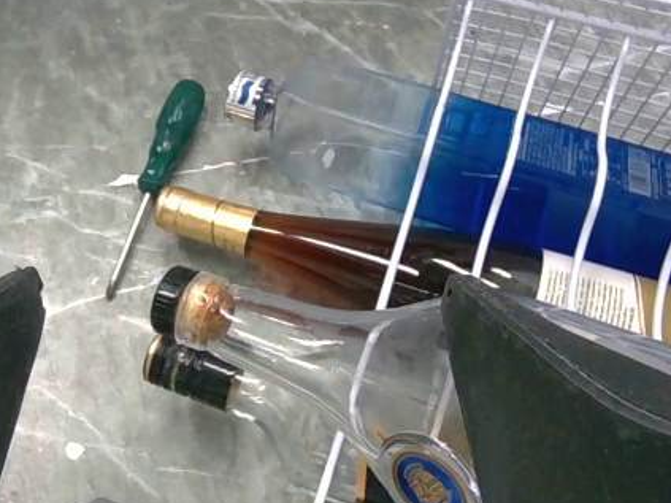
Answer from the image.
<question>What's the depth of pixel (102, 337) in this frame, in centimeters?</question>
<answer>It's roughly 41.3 cm from the lens.</answer>
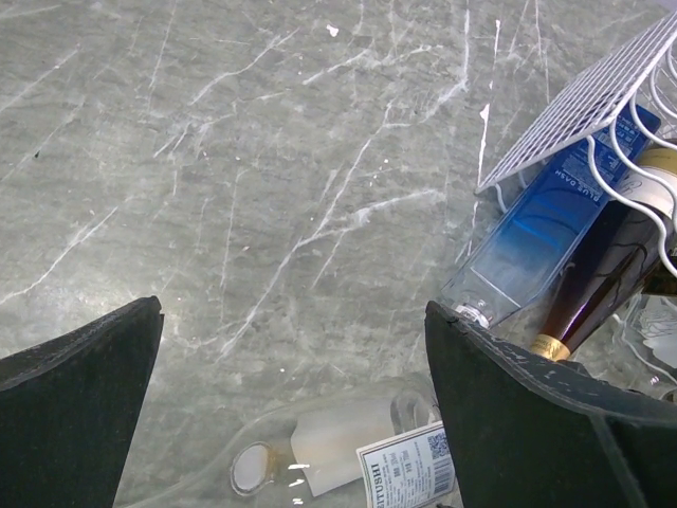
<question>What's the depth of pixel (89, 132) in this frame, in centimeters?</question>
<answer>It's roughly 33.3 cm from the lens.</answer>
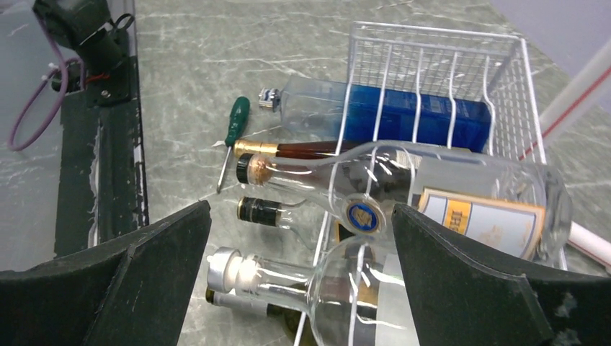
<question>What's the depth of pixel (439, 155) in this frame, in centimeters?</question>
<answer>It's roughly 24.6 cm from the lens.</answer>
